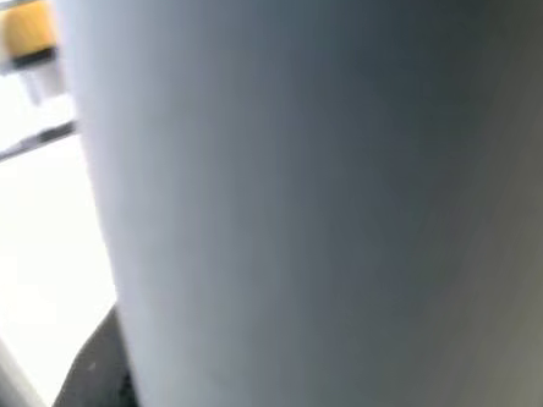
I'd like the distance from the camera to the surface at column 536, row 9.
Around 4 centimeters.

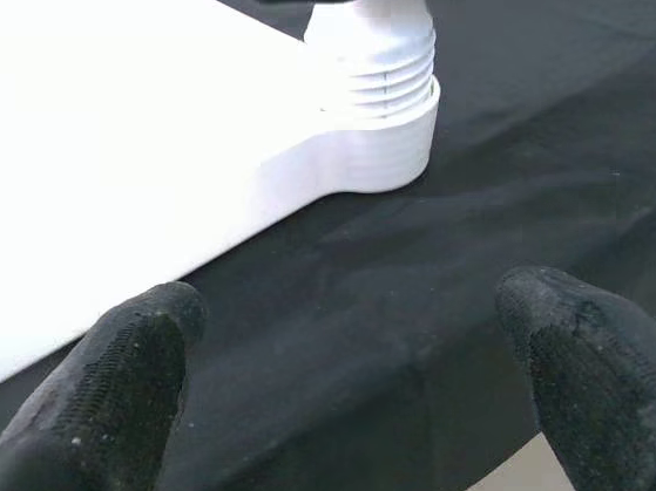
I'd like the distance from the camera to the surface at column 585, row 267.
Around 21 centimeters.

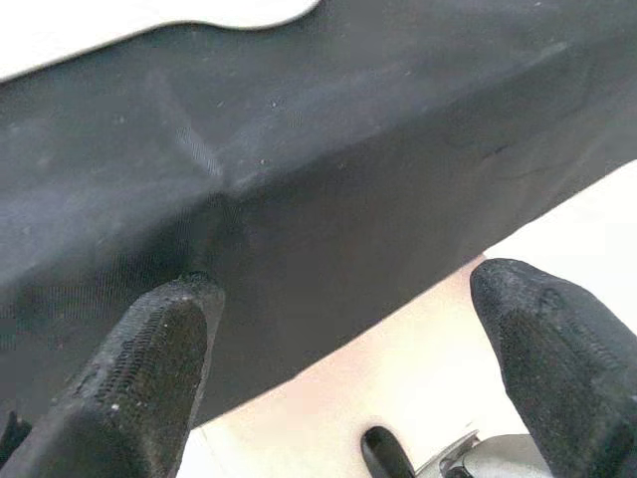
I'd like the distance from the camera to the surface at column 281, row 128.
Around 12 centimeters.

